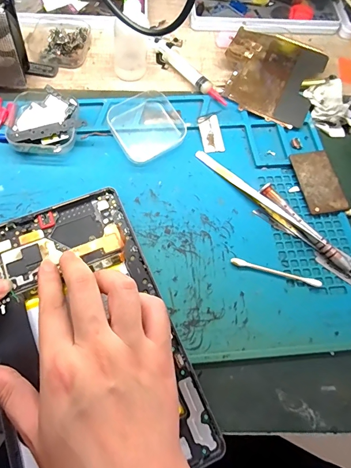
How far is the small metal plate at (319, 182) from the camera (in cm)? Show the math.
Edges: (307, 152), (331, 213)
Real size: about 6.0 cm
Size in the image = sqrt((331 - 307)^2 + (213 - 152)^2) = 66 px
Focal length: about 340 px
Distance = focal length * real size / size in the image = 340 * 6.0 / 66 = 30.9 cm
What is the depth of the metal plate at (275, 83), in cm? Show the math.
Edges: (233, 38), (322, 72)
Real size: about 10.3 cm
Size in the image = sqrt((322 - 233)^2 + (72 - 38)^2) = 95 px
Distance = focal length * real size / size in the image = 340 * 10.3 / 95 = 36.9 cm
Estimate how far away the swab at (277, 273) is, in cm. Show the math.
Edges: (230, 260), (322, 286)
Real size: about 7.8 cm
Size in the image = sqrt((322 - 230)^2 + (286 - 260)^2) = 96 px
Distance = focal length * real size / size in the image = 340 * 7.8 / 96 = 27.6 cm
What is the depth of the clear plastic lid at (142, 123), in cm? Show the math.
Edges: (117, 142), (177, 111)
Real size: about 6.7 cm
Size in the image = sqrt((177 - 117)^2 + (142 - 111)^2) = 68 px
Distance = focal length * real size / size in the image = 340 * 6.7 / 68 = 33.5 cm
